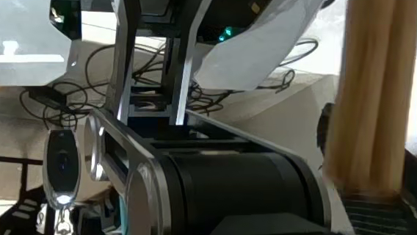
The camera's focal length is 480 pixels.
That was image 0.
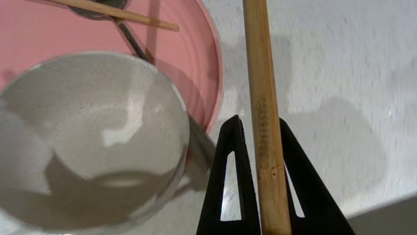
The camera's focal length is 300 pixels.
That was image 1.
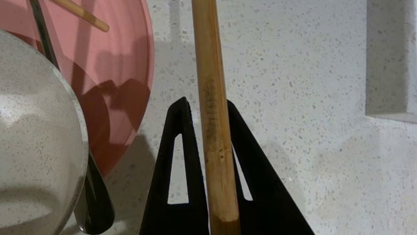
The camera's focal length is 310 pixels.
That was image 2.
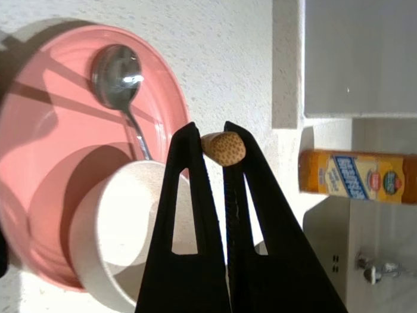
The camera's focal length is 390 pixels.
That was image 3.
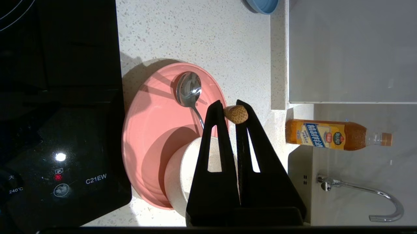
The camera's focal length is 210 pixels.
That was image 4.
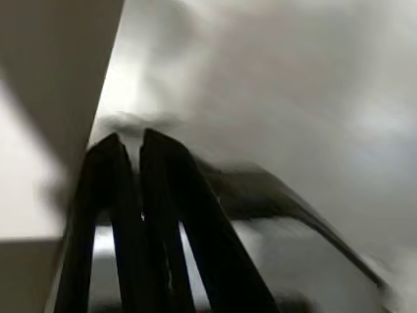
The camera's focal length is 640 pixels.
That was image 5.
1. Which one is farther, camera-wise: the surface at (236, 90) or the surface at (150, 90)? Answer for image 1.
the surface at (236, 90)
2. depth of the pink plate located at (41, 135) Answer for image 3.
26.0 centimeters
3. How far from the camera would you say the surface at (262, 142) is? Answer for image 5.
92.5 centimeters
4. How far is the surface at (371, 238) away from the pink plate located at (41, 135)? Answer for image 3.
111.4 centimeters
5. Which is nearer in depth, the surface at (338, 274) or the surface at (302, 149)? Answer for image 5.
the surface at (338, 274)
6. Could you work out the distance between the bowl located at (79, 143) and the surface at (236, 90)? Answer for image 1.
12.6 centimeters
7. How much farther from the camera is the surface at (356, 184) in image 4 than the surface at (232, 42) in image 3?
53.7 centimeters
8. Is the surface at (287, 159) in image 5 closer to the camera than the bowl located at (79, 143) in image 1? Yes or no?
no
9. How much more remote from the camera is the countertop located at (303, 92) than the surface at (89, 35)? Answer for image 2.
10.5 centimeters
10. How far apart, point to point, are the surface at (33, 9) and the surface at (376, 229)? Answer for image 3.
113.4 centimeters
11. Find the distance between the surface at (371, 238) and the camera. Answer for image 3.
117.3 centimeters
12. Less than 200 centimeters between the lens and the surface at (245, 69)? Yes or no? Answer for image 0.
yes
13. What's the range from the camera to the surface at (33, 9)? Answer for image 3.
25.6 centimeters
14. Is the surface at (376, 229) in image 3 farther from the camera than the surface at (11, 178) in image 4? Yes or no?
yes
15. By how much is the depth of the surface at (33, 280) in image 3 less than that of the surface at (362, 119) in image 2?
5.3 centimeters
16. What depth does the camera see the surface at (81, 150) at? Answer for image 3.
28.9 centimeters
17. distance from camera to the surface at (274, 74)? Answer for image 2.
26.6 centimeters
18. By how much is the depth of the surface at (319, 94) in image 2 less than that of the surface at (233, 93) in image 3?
19.4 centimeters
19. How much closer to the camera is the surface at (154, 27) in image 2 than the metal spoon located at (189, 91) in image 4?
9.0 centimeters
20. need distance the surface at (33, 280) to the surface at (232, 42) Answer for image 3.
34.2 centimeters
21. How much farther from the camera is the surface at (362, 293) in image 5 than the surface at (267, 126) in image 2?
47.2 centimeters
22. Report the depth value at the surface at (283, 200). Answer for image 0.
45.9 centimeters
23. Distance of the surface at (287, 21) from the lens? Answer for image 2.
27.9 centimeters
